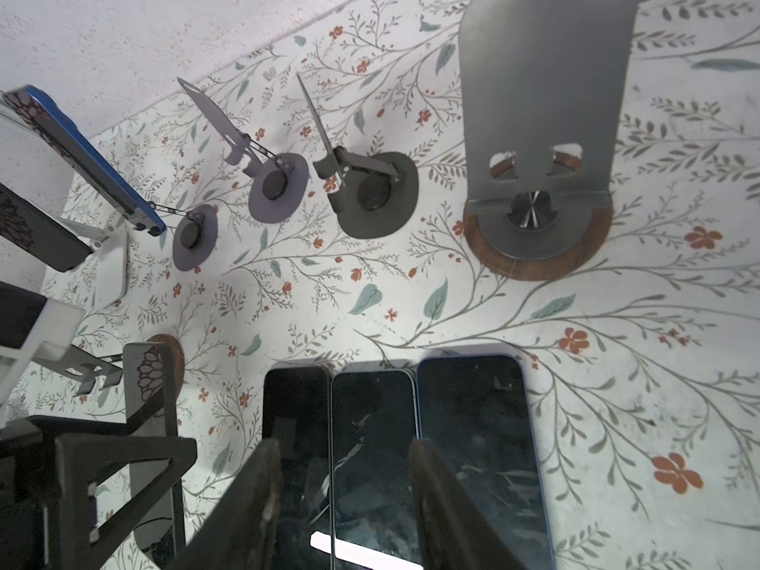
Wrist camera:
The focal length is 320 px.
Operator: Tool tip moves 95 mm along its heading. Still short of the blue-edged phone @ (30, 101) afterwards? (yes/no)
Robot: yes
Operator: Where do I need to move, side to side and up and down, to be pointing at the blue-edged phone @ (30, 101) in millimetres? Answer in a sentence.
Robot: The sideways and vertical offset from the gripper's axis to the blue-edged phone @ (30, 101) is 254 mm left and 93 mm up.
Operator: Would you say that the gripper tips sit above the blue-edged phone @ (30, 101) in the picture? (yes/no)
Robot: No.
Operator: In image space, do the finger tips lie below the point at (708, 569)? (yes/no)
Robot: No.
